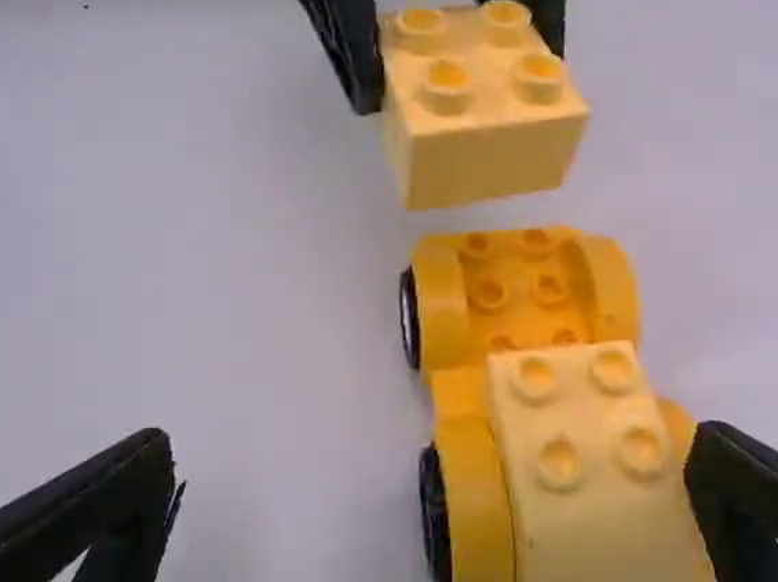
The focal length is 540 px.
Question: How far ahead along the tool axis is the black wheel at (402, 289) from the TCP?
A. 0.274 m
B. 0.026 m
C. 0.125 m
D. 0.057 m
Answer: D

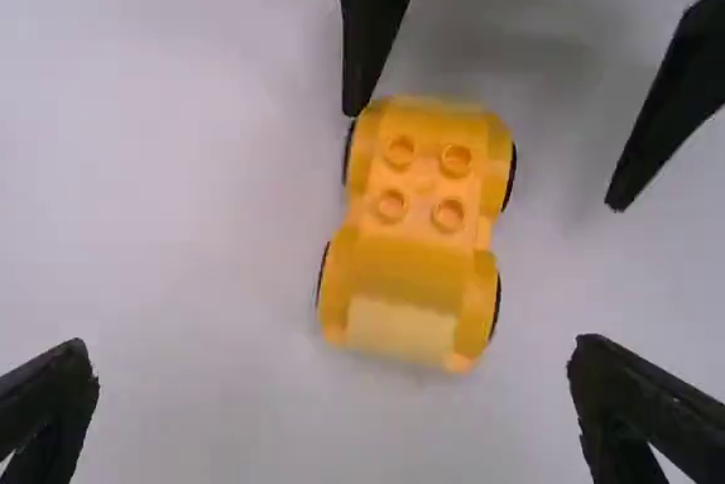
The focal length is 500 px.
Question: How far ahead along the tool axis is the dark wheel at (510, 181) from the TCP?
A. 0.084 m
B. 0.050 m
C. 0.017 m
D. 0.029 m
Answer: A

